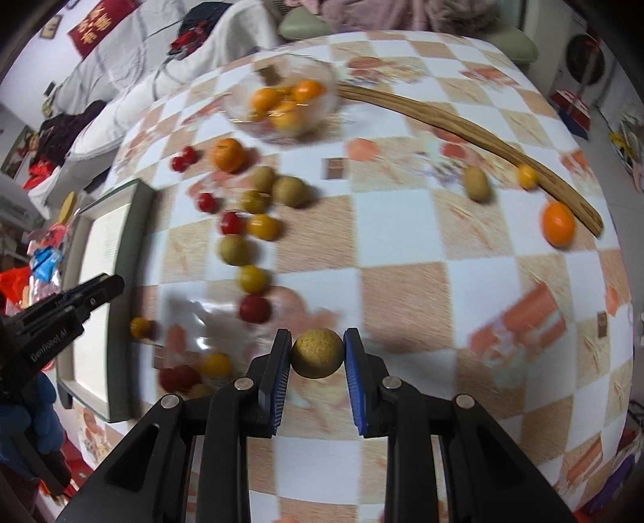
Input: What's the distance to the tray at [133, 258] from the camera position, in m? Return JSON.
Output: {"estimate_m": 0.225}
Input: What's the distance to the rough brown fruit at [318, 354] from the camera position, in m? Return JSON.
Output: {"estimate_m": 0.106}
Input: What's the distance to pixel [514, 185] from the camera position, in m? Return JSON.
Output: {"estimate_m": 0.163}
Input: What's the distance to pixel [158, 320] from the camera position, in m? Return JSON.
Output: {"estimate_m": 0.210}
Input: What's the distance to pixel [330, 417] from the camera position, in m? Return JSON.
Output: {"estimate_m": 0.155}
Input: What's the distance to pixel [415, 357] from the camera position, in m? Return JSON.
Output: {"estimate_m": 0.153}
